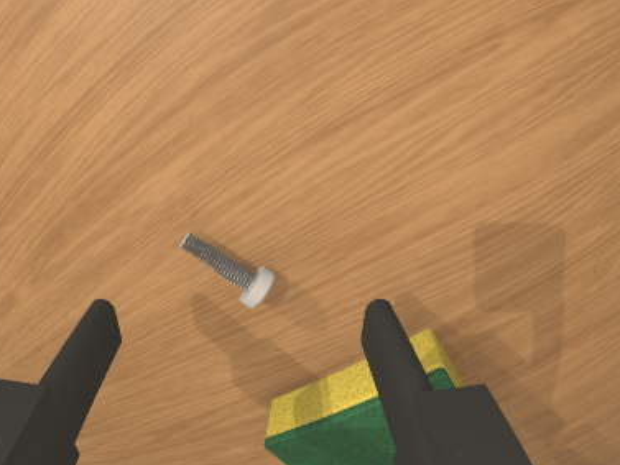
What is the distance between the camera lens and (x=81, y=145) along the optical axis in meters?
0.154

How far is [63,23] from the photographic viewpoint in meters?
0.131

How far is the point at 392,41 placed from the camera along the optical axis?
0.136 metres

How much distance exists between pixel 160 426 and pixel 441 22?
0.285 metres

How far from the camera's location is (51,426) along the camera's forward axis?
0.239ft

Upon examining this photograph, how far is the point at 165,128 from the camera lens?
15.2 cm

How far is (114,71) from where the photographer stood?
0.141 metres

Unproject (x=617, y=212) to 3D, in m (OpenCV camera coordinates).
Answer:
(0.160, -0.013, 0.157)

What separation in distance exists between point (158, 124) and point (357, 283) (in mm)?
114

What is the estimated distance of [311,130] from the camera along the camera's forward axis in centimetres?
15.1

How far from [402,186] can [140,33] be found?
4.99 inches

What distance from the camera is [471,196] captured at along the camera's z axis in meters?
0.159

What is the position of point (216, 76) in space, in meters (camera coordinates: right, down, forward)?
(-0.036, -0.063, 0.143)

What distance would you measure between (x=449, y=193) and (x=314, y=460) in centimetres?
15.1
